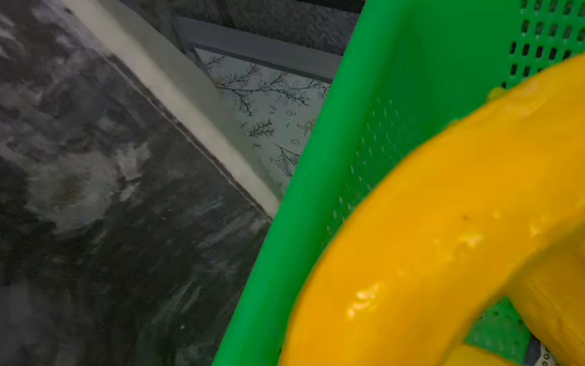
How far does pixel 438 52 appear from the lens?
0.25m

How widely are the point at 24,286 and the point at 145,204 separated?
1.81 inches

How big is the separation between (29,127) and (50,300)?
5.6 centimetres

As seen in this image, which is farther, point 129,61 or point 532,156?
point 129,61

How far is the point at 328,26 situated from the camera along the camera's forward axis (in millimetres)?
340

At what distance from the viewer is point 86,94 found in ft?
0.48

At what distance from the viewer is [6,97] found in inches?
5.45

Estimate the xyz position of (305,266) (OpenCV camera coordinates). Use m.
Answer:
(0.006, 0.030, 0.172)

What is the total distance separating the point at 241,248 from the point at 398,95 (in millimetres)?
108

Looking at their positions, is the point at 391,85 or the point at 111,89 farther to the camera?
the point at 391,85

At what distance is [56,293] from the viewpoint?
0.543 ft

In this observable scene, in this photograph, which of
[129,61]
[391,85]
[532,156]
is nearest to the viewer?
[532,156]

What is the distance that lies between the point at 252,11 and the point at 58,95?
25.0cm

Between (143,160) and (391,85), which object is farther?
(391,85)

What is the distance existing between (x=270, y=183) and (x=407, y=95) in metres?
0.10

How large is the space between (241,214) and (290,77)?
0.594 ft

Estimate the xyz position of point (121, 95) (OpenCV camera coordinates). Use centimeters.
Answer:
(-4.9, -2.2, 14.8)

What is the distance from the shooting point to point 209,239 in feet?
0.61

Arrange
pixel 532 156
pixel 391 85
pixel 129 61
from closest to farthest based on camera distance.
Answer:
pixel 532 156 → pixel 129 61 → pixel 391 85

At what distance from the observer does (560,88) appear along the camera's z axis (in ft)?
0.26

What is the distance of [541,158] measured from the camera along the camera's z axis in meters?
0.08

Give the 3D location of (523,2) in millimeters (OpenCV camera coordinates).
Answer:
(115, -81, 234)

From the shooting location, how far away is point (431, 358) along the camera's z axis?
0.08 meters
